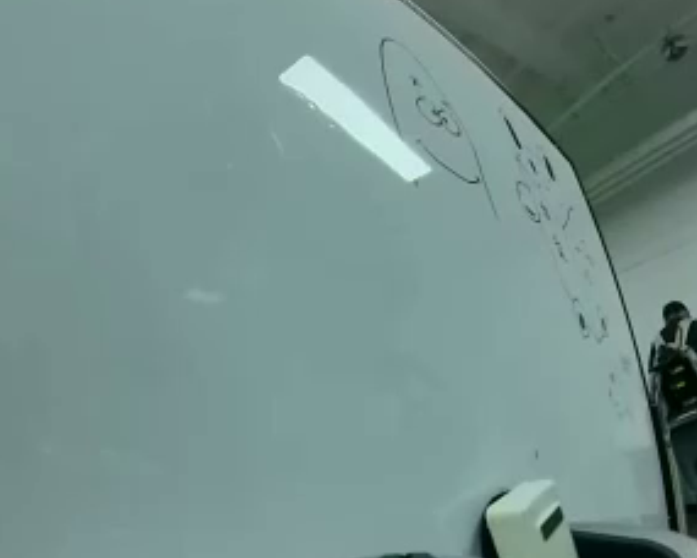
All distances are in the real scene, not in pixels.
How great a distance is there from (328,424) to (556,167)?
2.172ft

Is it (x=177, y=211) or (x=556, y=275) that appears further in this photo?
(x=556, y=275)

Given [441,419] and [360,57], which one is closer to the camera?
[441,419]

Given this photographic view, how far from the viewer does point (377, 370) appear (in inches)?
6.43

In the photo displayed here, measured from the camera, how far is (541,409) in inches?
9.69

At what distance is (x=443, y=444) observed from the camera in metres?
0.169

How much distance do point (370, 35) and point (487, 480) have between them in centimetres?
36.9

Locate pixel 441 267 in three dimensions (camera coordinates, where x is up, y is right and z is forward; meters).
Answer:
(0.008, 0.059, 0.231)

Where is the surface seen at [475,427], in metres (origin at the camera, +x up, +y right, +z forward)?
(-0.083, 0.072, 0.190)

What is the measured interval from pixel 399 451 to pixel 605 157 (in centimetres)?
328.9

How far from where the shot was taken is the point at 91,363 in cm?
9.8

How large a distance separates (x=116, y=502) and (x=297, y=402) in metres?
0.070

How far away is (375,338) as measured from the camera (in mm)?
171

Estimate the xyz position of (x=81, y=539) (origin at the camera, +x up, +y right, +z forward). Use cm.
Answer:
(-6.5, -7.5, 7.3)

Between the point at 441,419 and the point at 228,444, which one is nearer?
the point at 228,444

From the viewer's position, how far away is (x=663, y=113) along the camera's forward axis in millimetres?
2143

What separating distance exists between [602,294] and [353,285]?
52.2cm

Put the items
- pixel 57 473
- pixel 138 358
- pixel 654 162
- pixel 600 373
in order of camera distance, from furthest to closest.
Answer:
pixel 654 162 > pixel 600 373 > pixel 138 358 > pixel 57 473

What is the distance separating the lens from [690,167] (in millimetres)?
2122

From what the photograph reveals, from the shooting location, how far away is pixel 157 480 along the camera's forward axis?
93 mm

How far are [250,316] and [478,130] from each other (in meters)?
0.356

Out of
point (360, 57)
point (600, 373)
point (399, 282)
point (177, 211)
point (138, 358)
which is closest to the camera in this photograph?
point (138, 358)

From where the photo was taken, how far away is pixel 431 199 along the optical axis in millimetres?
259
